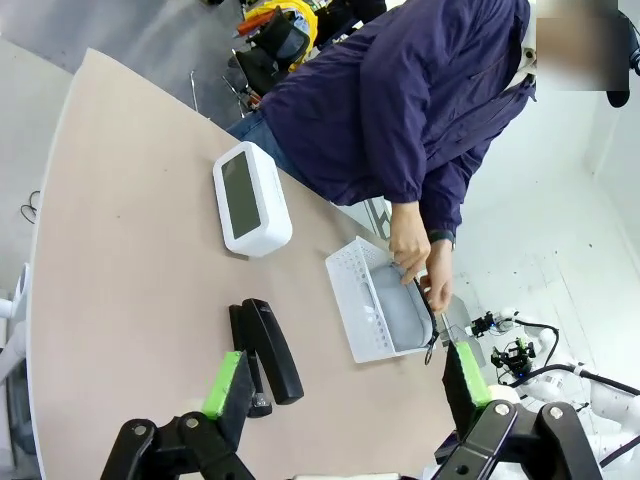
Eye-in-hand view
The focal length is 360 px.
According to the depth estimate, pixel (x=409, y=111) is fifty-six centimetres from the camera.
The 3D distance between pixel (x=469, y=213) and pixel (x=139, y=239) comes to three hundred ninety-four centimetres.
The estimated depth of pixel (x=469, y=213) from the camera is three hundred eighty centimetres.
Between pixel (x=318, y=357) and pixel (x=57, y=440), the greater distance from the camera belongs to pixel (x=318, y=357).
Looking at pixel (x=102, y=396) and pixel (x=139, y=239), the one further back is pixel (x=139, y=239).
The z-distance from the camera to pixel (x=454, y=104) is sixty-four centimetres.
